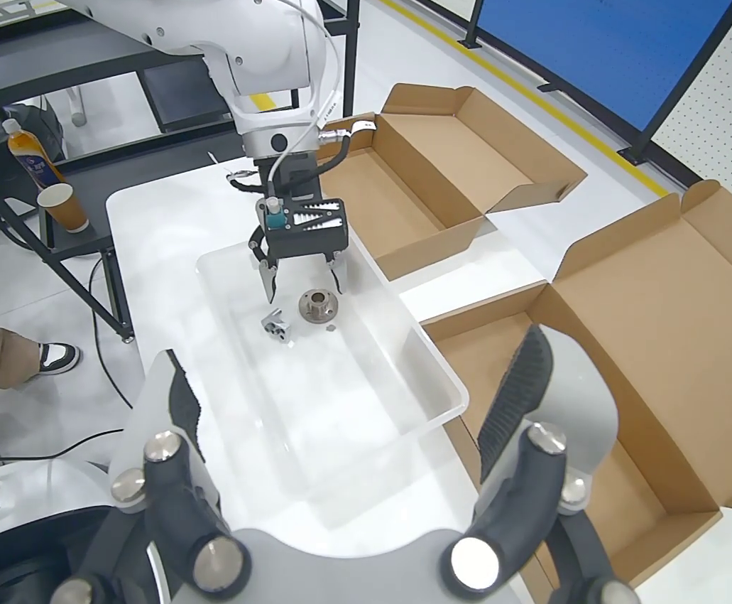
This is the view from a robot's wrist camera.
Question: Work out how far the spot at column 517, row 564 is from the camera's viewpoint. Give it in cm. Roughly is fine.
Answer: Looks like 6 centimeters.

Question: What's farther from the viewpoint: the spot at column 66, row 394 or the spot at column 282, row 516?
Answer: The spot at column 66, row 394 lies farther out.

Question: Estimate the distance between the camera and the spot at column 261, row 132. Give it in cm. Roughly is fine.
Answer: 31 centimeters from the camera.

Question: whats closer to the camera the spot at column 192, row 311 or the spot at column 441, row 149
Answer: The spot at column 192, row 311 is closer to the camera.

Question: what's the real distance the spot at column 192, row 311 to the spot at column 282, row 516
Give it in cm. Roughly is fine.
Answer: I get 28 centimeters.

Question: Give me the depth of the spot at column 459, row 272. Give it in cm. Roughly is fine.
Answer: 54 centimeters.

